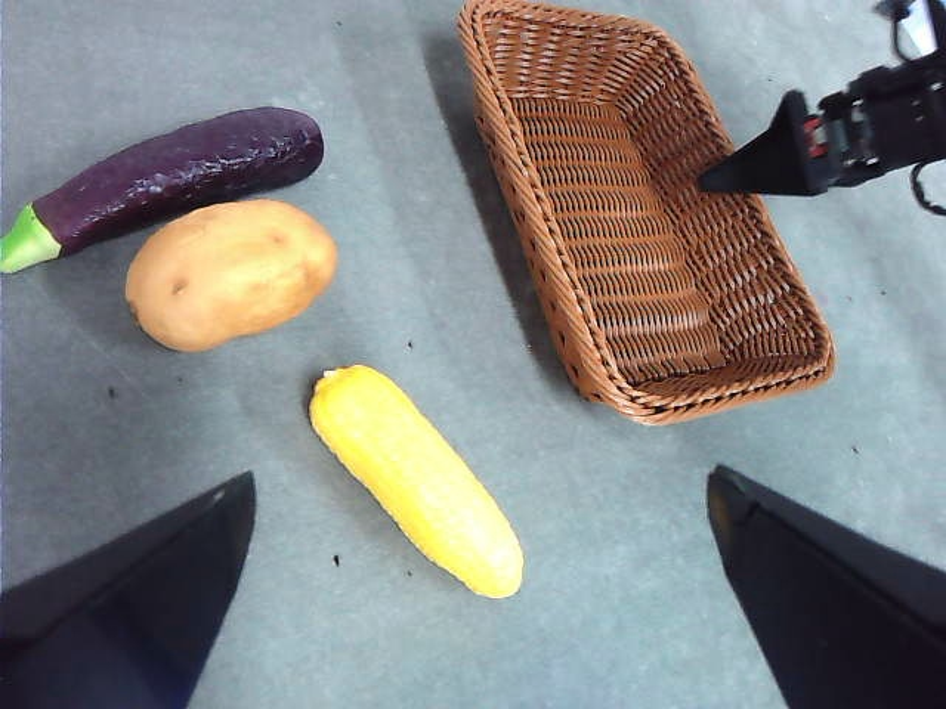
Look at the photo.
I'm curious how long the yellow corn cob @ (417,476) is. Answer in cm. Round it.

14

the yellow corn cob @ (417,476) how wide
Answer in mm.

41

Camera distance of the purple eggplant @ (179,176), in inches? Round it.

13

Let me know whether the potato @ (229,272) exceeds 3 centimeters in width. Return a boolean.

true

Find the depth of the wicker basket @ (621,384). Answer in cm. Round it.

34

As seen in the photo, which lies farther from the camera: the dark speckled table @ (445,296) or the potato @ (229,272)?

dark speckled table

